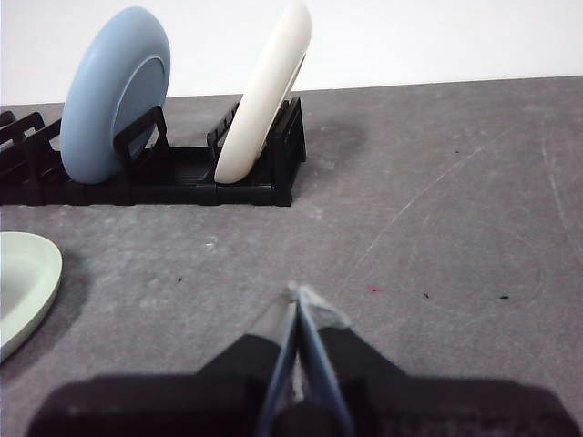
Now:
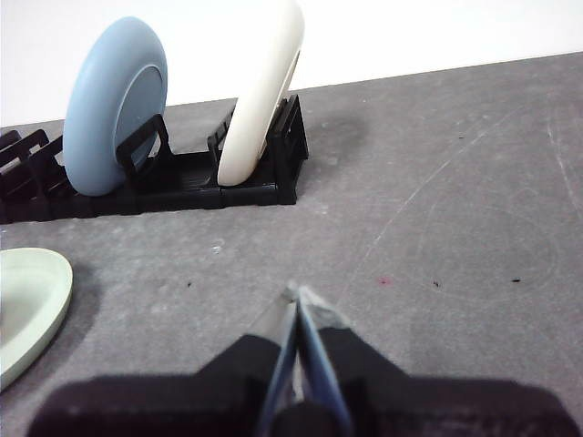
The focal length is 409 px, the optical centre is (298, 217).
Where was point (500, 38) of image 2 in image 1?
[501, 56]
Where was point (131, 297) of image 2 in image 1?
[120, 289]
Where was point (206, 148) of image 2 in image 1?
[204, 144]
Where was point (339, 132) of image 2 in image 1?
[337, 137]
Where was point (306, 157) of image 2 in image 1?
[303, 159]
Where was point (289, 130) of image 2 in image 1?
[289, 132]
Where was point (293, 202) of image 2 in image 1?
[289, 204]
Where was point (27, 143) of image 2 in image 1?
[22, 125]
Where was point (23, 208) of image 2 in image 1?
[13, 191]
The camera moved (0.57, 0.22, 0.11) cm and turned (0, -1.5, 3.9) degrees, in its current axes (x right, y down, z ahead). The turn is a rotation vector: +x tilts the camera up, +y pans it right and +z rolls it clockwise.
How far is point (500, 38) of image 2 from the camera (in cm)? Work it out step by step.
Same point in image 1: (501, 56)
Lens distortion: small
Corrected for the turn = (501, 56) rotated by (0, 1.5, -3.9) degrees = (503, 40)
Shift in x = 503 - 500 = 3 px, too small to triangulate
Depth by eye ≈ 65.9 cm
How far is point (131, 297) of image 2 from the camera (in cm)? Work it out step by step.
Same point in image 1: (120, 289)
Lens distortion: small
Corrected for the turn = (120, 289) rotated by (0, 1.5, -3.9) degrees = (138, 300)
Shift in x = 138 - 131 = 7 px, too small to triangulate
Depth by eye ≈ 34.6 cm
